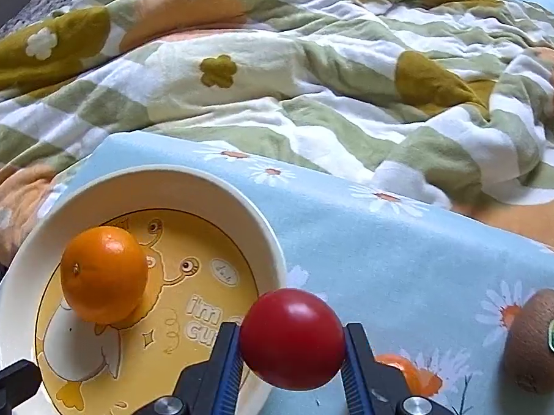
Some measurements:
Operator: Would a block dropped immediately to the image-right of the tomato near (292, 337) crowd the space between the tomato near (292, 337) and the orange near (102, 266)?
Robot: no
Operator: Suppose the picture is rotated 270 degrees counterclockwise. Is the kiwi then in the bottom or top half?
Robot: bottom
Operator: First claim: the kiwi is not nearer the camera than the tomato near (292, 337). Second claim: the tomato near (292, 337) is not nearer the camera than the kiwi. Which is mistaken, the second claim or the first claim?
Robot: the second claim
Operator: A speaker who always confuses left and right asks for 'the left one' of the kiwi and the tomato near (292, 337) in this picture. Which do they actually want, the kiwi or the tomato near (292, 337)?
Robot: the kiwi
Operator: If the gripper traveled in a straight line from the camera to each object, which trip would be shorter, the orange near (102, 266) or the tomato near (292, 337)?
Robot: the tomato
